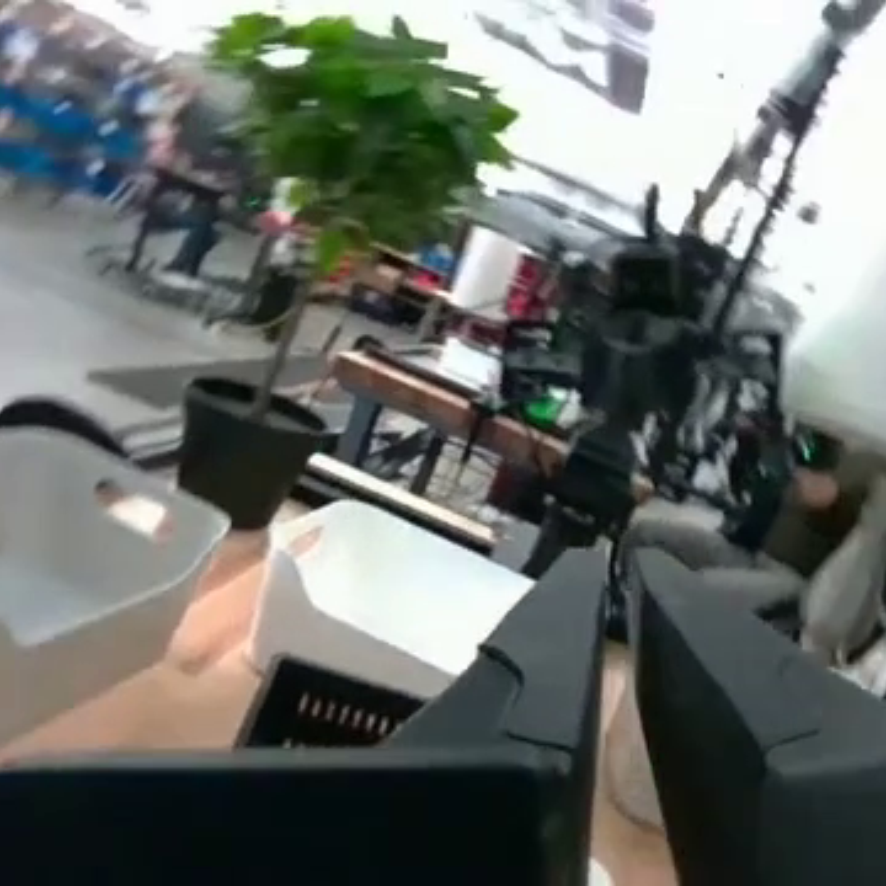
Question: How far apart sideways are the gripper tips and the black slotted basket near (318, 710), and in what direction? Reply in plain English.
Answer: That's 12.5 cm left.

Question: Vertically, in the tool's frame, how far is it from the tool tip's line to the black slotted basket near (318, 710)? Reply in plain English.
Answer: Just 19.8 cm down.

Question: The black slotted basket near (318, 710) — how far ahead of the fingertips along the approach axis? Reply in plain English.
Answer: About 22.6 cm.

